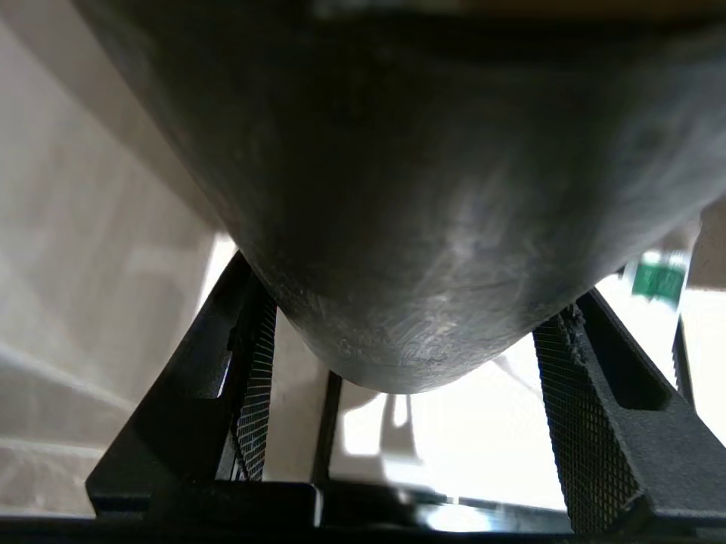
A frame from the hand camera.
Depth of the spot at pixel x=92, y=116 from the viewer?
=> 20.4 centimeters
Can you measure the spot at pixel x=79, y=272 to the spot at pixel x=269, y=517?
=> 18.0 centimeters
the depth at the spot at pixel x=269, y=517?
=> 6.2 centimeters
Relative to the camera, is the spot at pixel x=672, y=443 farther off than the spot at pixel x=712, y=280? (Y/N)
=> N
Not the pixel distance, the real one: how far is the spot at pixel x=712, y=280 from the spot at pixel x=92, y=116?
=> 44.4 centimeters
Figure out whether the spot at pixel x=76, y=335 or the spot at pixel x=652, y=459 is nearer the camera.
=> The spot at pixel x=652, y=459
Along the viewing direction, how far away is the spot at pixel x=79, y=272?
=> 20.3 centimeters
Please determine how far apart the spot at pixel x=76, y=335 and the spot at pixel x=652, y=459 are.
=> 21.1 centimeters
